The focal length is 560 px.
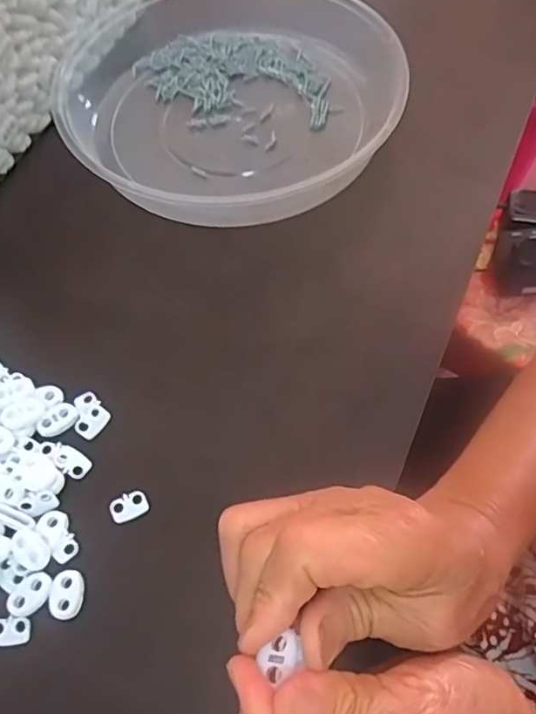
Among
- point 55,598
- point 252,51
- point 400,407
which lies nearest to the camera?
point 55,598

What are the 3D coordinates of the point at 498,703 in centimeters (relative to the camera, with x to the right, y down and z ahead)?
(8.3, 12.5, 18.4)

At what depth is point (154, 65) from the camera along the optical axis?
1.554 ft

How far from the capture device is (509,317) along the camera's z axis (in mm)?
702

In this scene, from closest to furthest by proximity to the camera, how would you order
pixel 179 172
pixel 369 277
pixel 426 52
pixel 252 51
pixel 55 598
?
pixel 55 598 → pixel 369 277 → pixel 179 172 → pixel 252 51 → pixel 426 52

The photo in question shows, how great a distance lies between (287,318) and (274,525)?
0.514 feet

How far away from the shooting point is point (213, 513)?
287mm

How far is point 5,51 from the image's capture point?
1.273ft

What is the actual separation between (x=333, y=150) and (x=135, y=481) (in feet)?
0.884

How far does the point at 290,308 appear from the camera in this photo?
34.0 cm

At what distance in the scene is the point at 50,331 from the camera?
0.356 m

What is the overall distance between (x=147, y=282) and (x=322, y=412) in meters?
0.143

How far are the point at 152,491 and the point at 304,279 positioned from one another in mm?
155

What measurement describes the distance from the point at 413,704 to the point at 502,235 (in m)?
0.648

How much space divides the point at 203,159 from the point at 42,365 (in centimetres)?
18.6

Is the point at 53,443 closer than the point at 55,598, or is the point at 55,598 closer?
the point at 55,598

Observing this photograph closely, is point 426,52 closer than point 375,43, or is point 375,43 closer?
point 375,43

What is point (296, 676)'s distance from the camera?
0.179m

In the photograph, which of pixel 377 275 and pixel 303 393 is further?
pixel 377 275

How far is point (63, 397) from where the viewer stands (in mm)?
326

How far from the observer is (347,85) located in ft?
1.463

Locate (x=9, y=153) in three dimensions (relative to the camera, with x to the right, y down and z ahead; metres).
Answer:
(-0.180, -0.140, 0.425)

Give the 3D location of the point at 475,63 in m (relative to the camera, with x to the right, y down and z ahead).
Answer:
(0.243, -0.340, 0.676)
